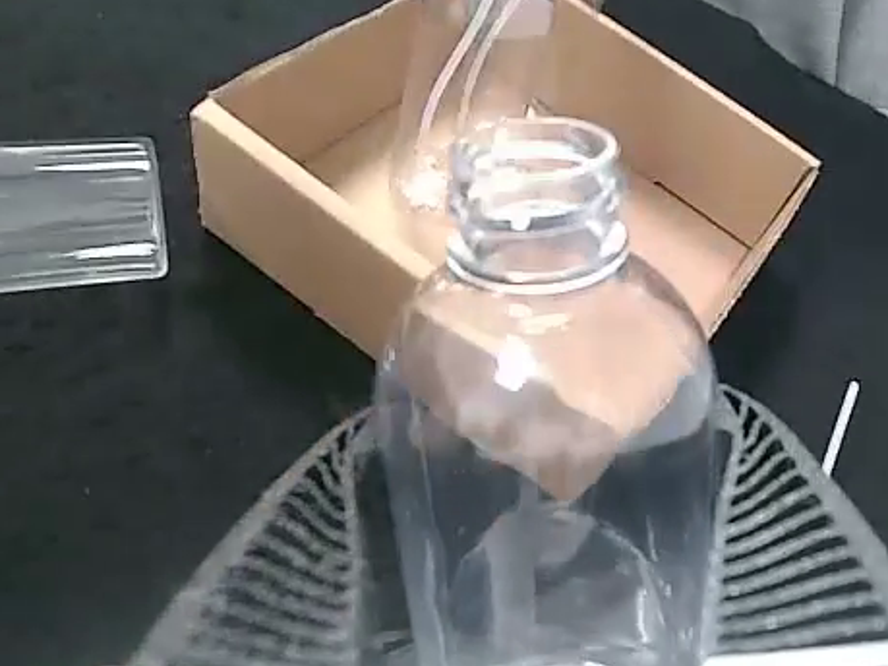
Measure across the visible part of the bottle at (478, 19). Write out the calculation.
Physical size ≈ 3.9 cm
Opposite edges: (422, 8), (547, 34)
Size in pixels = √((547 − 422)² + (34 − 8)²) = 128 px
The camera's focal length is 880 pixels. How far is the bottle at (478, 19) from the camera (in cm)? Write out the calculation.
Distance from the camera = focal length × physical size ÷ size in pixels = 880 × 3.9 ÷ 128 = 26.8 cm
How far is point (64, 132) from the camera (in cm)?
29.6
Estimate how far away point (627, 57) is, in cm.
32.8
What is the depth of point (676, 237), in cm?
34.9
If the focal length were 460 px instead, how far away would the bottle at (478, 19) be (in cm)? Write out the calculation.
Distance from the camera = focal length × physical size ÷ size in pixels = 460 × 3.9 ÷ 128 = 14.0 cm
